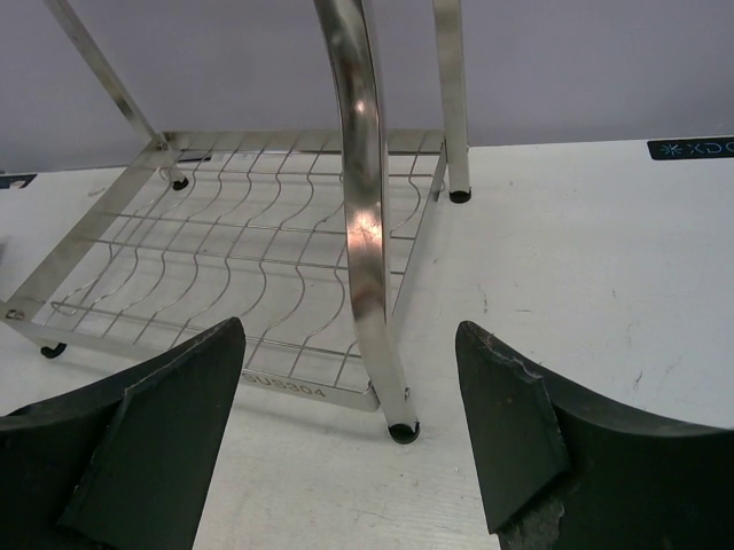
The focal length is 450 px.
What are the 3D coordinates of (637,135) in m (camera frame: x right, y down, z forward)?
(0.302, -0.163, 0.497)

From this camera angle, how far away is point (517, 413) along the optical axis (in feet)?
0.295

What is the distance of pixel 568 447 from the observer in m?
0.068

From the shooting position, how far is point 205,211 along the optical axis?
56.4 cm

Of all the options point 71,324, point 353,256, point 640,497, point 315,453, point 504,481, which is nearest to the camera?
point 640,497

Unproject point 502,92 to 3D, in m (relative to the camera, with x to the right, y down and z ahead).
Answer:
(0.149, -0.208, 0.491)

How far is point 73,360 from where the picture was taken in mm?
453

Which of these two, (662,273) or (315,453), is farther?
(662,273)

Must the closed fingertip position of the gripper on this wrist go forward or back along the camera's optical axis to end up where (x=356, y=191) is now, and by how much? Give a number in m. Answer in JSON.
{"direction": "forward", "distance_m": 0.055}

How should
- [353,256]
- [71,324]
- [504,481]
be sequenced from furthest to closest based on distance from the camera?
[71,324]
[353,256]
[504,481]

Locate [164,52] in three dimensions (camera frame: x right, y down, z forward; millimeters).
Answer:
(-241, -273, 528)

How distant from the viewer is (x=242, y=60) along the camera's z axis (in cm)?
51.7

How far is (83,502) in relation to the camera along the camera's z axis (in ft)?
0.220

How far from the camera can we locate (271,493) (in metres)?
0.330

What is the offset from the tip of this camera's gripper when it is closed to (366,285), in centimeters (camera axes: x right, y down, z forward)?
(0.6, -1.4, 7.4)

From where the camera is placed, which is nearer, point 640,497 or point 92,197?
point 640,497

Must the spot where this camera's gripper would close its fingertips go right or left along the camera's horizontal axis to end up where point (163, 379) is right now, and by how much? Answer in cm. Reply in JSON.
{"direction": "left", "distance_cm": 3.6}

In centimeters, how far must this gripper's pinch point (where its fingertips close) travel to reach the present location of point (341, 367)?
23.8

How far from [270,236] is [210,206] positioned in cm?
11.6

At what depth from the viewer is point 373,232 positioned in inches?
8.31

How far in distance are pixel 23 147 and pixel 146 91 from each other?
0.982 ft

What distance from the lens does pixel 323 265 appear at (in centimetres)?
46.2

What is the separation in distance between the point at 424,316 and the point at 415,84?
0.271 metres

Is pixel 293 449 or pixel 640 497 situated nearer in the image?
pixel 640 497

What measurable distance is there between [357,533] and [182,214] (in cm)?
43.3

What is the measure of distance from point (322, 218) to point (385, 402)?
268mm

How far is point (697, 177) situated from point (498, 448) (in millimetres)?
463
